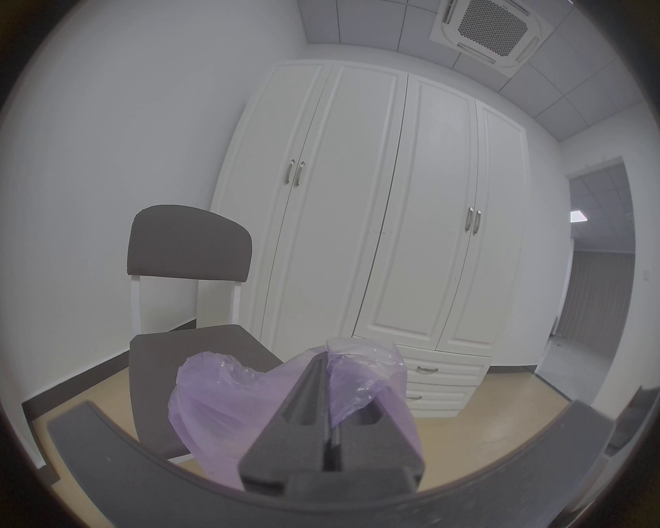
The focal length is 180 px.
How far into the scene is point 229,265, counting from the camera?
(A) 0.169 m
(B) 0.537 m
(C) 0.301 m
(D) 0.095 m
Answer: B
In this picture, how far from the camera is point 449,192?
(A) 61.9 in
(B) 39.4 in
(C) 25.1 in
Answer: C
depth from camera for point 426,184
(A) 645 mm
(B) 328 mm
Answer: A
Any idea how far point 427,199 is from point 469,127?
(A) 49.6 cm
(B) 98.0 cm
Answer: A
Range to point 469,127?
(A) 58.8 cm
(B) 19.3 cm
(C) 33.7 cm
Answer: A
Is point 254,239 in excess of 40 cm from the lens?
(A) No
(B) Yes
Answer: B
